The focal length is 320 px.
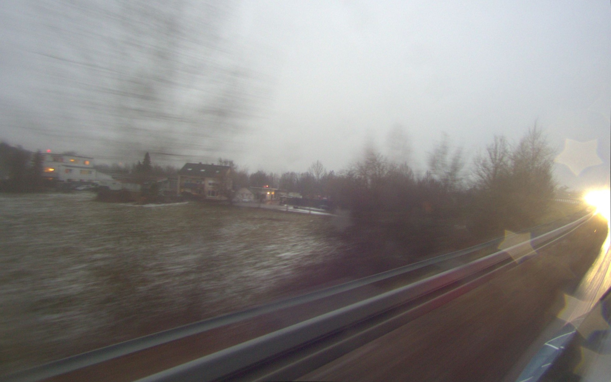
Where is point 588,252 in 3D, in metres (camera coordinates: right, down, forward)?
(7.29, 1.60, 8.02)

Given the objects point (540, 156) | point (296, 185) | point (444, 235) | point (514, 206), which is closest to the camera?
point (444, 235)

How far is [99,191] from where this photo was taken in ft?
21.8

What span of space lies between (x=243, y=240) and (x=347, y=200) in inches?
865

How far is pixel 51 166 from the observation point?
5825 mm

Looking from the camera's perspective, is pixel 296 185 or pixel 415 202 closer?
pixel 415 202

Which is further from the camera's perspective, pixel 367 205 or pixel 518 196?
pixel 518 196

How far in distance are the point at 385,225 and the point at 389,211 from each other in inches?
29.3

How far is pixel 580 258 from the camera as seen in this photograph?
7.36 m

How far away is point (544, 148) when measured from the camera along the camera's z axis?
23.3 m

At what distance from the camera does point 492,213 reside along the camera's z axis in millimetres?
21312

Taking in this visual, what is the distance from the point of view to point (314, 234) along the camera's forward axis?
11174 millimetres

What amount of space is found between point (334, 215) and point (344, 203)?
0.54 m

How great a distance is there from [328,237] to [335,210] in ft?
2.96

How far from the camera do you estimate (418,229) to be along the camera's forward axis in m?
9.24

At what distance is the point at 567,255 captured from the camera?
304 inches

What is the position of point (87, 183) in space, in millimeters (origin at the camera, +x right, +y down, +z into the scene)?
(-4655, -77, 6862)

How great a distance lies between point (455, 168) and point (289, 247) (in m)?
15.4

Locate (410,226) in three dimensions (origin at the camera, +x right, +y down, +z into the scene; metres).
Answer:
(3.58, 1.24, 10.41)

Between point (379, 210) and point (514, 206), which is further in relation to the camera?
point (514, 206)

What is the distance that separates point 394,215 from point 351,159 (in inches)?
301

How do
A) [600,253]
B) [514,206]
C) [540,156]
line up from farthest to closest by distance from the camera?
[540,156] > [514,206] > [600,253]

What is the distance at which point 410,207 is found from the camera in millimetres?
11323
